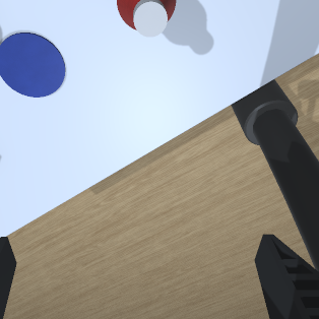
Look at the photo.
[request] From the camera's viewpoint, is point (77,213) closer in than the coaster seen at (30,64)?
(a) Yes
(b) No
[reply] b
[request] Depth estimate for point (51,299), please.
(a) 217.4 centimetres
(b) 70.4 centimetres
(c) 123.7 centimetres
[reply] a
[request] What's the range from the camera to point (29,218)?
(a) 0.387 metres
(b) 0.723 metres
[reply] b
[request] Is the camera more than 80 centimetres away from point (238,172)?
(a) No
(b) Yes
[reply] b
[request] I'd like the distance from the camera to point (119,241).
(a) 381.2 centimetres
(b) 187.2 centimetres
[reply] b
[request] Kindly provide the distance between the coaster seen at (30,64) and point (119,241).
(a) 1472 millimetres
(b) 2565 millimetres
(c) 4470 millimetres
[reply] a
